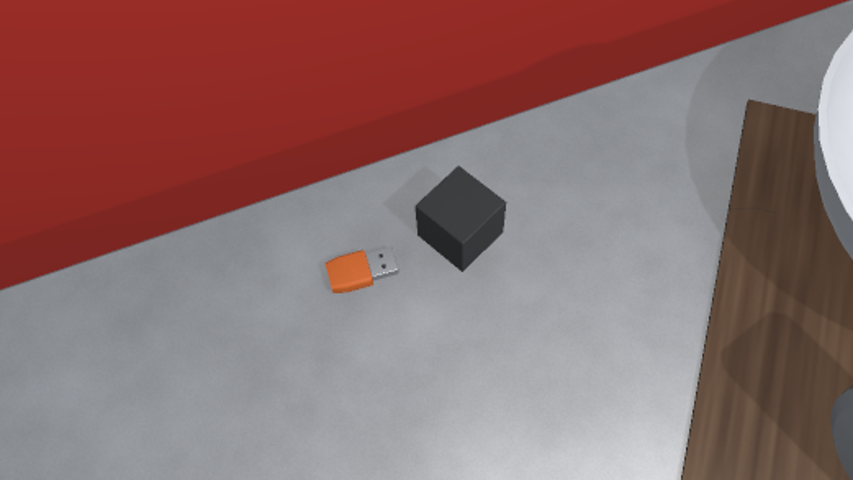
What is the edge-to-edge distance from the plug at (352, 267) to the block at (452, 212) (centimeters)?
Approximately 1.4 cm.
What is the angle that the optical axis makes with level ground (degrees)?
Approximately 62 degrees.
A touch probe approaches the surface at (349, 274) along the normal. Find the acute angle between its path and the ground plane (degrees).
Approximately 88 degrees.
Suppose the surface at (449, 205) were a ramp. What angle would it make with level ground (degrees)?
Approximately 0 degrees.
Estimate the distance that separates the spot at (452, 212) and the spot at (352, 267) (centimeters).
Approximately 5.0 cm.
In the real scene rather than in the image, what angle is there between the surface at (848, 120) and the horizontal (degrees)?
Approximately 52 degrees.
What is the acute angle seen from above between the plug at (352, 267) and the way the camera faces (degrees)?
Approximately 78 degrees.
